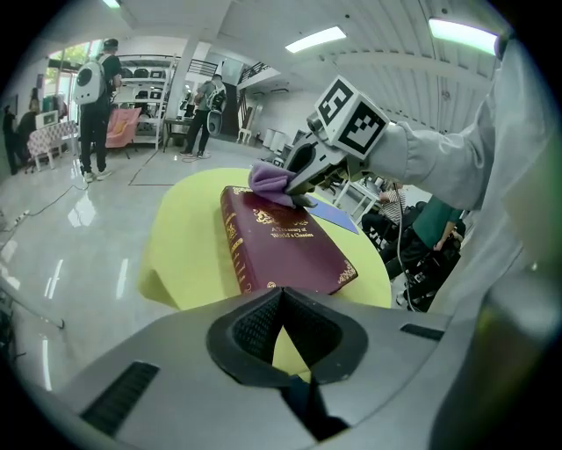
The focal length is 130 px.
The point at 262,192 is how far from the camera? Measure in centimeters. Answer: 23.2 cm
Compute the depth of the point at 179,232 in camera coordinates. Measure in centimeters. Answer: 16.9 cm
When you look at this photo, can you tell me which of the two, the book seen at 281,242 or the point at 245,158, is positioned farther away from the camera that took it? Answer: the point at 245,158
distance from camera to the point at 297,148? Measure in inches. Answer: 8.9 in
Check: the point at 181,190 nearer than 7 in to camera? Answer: no
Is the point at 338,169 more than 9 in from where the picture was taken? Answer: no
